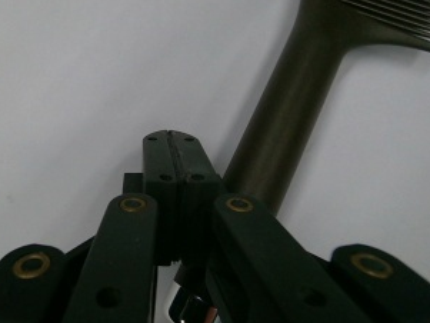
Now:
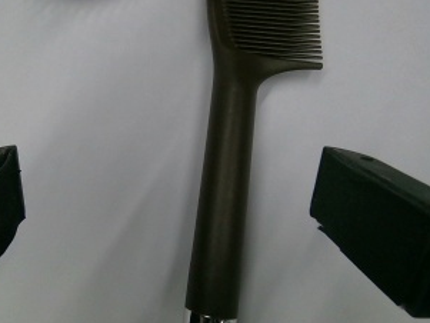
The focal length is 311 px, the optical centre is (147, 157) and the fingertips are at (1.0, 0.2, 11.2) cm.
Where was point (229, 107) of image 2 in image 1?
[304, 61]
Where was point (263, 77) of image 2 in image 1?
[358, 42]
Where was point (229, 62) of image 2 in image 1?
[320, 9]
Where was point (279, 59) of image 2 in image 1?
[386, 26]
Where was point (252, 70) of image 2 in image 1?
[347, 28]
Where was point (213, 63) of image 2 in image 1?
[298, 11]
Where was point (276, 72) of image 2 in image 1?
[377, 41]
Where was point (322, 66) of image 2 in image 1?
out of view
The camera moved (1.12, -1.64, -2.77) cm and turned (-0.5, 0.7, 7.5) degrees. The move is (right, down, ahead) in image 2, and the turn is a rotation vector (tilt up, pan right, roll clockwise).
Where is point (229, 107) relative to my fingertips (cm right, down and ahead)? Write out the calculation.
In image 1: (304, 61)
Lens distortion: small
Without the rotation = (304, 61) rotated by (0.5, -0.7, -7.5) degrees = (286, 39)
Shift in y = 39 - 107 = -68 px
Pixels from centre = 39 - 157 = -118 px
Depth = (focal length · move down - pixels from centre · move ahead) / shift = (311 · (-1.64) - (-118) · (-2.77)) / (-68) = (-510.04 - 326.86) / (-68) = -836.9 / (-68) = 12.3 cm
Right of the camera = (x - centre x) · depth / focal length = (229 - 147) · 12.3 / 311 = 3.2 cm
Down from the camera = (y - centre y) · depth / focal length = (107 - 157) · 12.3 / 311 = -2.0 cm
Offset = (right, down, depth) - fingertips = (3.2, -2.0, 12.3) - (1.0, 0.2, 11.2) = (2.2, -2.2, 1.1) cm
Between the fingers? no
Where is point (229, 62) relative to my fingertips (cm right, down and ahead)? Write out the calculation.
In image 1: (320, 9)
Lens distortion: small
Without the rotation = (320, 9) rotated by (0.5, -0.7, -7.5) degrees = (295, -14)
Shift in y = -14 - 62 = -76 px
Pixels from centre = -14 - 157 = -171 px
Depth = (focal length · move down - pixels from centre · move ahead) / shift = (311 · (-1.64) - (-171) · (-2.77)) / (-76) = (-510.04 - 473.67) / (-76) = -983.71 / (-76) = 12.9 cm
Right of the camera = (x - centre x) · depth / focal length = (229 - 147) · 12.9 / 311 = 3.4 cm
Down from the camera = (y - centre y) · depth / focal length = (62 - 157) · 12.9 / 311 = -3.9 cm
Offset = (right, down, depth) - fingertips = (3.4, -3.9, 12.9) - (1.0, 0.2, 11.2) = (2.4, -4.1, 1.7) cm
Between the fingers? no
